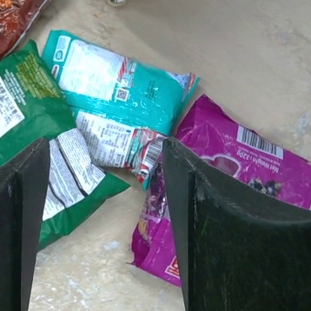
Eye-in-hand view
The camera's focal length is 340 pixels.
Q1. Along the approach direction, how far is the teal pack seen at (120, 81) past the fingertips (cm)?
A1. 15.9 centimetres

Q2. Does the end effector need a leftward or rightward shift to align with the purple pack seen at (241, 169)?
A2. Right

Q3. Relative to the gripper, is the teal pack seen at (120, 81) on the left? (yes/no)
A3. No

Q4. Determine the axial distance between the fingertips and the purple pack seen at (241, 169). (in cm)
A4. 7.4 centimetres

